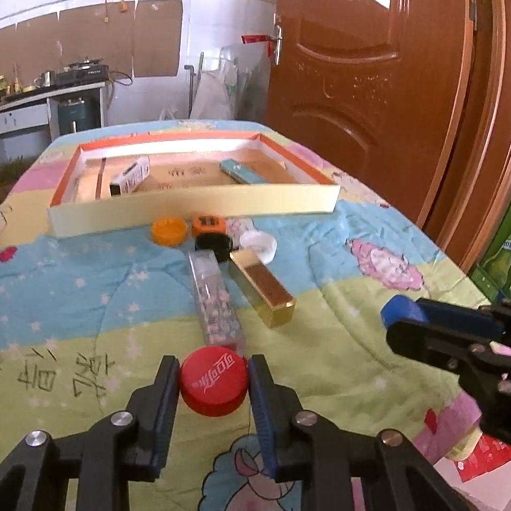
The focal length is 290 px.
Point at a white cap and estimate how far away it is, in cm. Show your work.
Location: (258, 245)
Opposite edges: (242, 233), (275, 254)
Span in pixels = √((275 − 242)² + (254 − 233)²) = 39 px
Actual span ≈ 3.2 cm
Depth = focal length × actual span ÷ span in pixels = 290 × 3.2 ÷ 39 = 23.8 cm
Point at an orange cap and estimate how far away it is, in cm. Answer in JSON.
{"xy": [166, 231], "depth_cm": 23.6}
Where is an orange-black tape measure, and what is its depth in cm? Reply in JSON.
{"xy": [209, 224], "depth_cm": 24.1}
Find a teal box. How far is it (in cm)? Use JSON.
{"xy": [241, 172], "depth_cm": 33.0}
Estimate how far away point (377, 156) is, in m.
0.605
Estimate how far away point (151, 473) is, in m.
0.066
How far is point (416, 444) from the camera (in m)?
0.118
